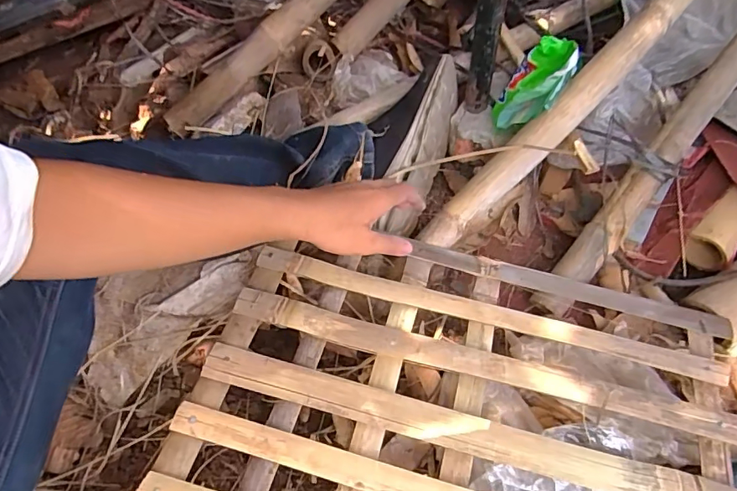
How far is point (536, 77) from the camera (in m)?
0.56
